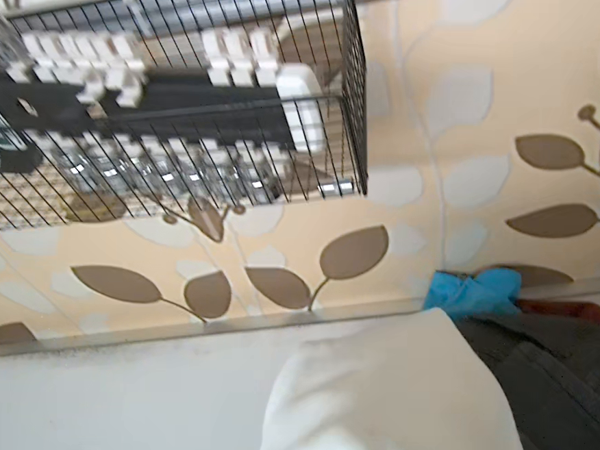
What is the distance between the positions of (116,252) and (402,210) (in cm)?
36.6

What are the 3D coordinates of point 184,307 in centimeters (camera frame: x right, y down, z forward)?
(-15.4, 10.7, 69.3)

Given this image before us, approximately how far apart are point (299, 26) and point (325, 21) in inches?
0.90

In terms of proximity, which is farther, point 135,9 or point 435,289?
point 435,289

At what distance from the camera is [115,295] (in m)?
0.691

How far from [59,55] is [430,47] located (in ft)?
0.935

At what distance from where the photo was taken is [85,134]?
346 mm

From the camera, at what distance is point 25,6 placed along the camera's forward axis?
43.4cm

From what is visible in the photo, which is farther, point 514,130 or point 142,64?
point 514,130

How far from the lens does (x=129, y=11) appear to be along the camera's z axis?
40.6cm

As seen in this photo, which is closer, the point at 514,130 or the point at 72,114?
the point at 72,114

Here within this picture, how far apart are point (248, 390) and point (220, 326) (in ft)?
0.360

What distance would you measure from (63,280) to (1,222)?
0.380 feet

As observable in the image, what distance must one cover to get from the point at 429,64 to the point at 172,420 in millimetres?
488

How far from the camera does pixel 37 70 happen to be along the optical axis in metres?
0.319

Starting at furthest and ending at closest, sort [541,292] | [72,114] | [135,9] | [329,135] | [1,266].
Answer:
[1,266] → [541,292] → [135,9] → [72,114] → [329,135]

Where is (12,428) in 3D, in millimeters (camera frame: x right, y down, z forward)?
(-351, 237, 661)

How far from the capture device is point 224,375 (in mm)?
621

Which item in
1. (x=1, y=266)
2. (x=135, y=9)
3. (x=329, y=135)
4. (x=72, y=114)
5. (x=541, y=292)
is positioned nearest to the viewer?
(x=329, y=135)

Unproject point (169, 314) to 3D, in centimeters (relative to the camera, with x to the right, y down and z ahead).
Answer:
(-17.8, 11.8, 70.6)

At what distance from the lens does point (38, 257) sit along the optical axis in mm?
656

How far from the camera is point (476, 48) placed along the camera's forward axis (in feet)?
1.287

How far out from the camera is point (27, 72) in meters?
0.326
